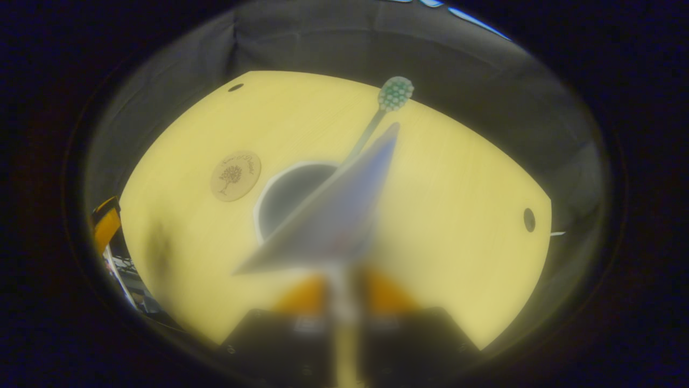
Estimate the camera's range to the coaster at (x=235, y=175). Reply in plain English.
Looking through the camera, the coaster at (x=235, y=175) is about 227 millimetres away.
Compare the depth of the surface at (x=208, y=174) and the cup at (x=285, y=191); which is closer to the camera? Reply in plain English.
For the surface at (x=208, y=174) versus the cup at (x=285, y=191), closer to the camera is the cup at (x=285, y=191).
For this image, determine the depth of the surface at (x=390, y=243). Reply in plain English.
The surface at (x=390, y=243) is at a depth of 197 millimetres.
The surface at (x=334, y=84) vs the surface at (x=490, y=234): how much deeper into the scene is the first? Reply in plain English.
Compared with the surface at (x=490, y=234), the surface at (x=334, y=84) is farther from the lens by 156 millimetres.
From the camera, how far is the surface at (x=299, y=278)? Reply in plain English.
Seen from the camera, the surface at (x=299, y=278) lies at a depth of 176 millimetres.
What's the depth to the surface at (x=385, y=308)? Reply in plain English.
The estimated depth of the surface at (x=385, y=308) from the camera is 77 millimetres.
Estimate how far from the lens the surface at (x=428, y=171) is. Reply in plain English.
From where the picture was taken, the surface at (x=428, y=171) is about 242 millimetres away.
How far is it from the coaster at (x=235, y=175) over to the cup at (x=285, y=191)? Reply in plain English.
Measured in 3D, the distance from the coaster at (x=235, y=175) to the cup at (x=285, y=191) is 166 millimetres.
